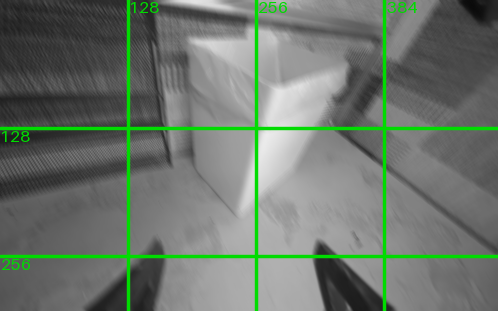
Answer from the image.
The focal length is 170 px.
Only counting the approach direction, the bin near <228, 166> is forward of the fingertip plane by 255 mm.
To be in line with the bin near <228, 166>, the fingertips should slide 19 mm left.
